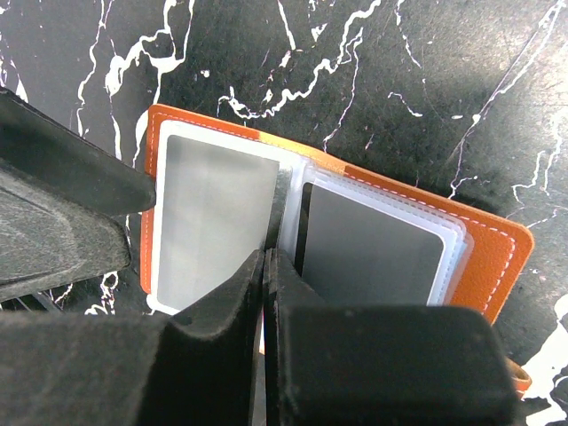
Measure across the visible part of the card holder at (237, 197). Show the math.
Real size ≈ 14.5 cm
Opposite edges: (154, 208), (527, 231)
Size in the image = sqrt((527 - 154)^2 + (231 - 208)^2) = 374 px
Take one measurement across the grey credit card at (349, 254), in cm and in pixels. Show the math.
Real size ≈ 5.2 cm
Opposite edges: (299, 234), (431, 287)
Size in the image = sqrt((431 - 299)^2 + (287 - 234)^2) = 142 px
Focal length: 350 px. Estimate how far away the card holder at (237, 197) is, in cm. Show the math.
Distance from the camera = focal length * real size / size in the image = 350 * 14.5 / 374 = 13.6 cm
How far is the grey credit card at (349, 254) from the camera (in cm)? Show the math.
Distance from the camera = focal length * real size / size in the image = 350 * 5.2 / 142 = 12.8 cm
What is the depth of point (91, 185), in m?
0.149
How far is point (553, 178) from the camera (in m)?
0.103
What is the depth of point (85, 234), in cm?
8.7
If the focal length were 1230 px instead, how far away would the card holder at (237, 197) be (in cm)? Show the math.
Distance from the camera = focal length * real size / size in the image = 1230 * 14.5 / 374 = 47.7 cm
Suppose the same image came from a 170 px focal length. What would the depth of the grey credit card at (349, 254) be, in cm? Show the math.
Distance from the camera = focal length * real size / size in the image = 170 * 5.2 / 142 = 6.2 cm
